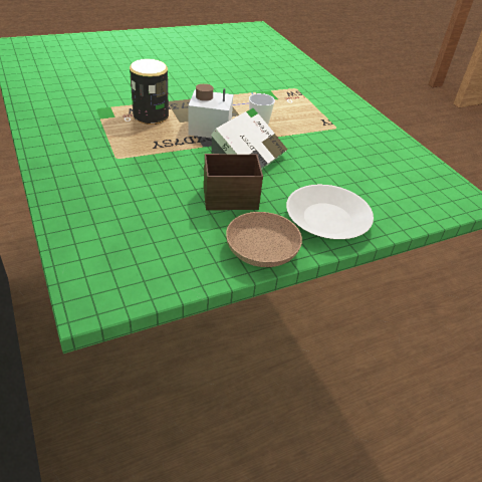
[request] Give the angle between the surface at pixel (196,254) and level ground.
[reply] 0°
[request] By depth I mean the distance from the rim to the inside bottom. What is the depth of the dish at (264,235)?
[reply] 0.8in
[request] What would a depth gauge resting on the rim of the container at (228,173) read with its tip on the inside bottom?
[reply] 2.6in
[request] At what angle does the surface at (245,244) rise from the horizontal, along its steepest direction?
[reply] 0°
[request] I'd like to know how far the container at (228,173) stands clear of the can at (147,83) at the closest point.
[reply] 9.1in
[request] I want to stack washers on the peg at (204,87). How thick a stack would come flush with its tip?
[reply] 0.8in
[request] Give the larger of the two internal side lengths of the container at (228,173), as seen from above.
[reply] 3.4in
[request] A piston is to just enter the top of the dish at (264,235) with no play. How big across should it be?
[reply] 4.4in
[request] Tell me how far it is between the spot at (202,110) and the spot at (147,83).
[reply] 4.6in
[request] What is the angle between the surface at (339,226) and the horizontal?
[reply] 1°
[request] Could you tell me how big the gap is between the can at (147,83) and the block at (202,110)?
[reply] 2.1in
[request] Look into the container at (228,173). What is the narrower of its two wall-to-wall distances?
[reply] 2.5in
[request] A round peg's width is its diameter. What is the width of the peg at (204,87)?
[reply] 1.4in
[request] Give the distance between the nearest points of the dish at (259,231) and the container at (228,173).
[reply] 1.6in
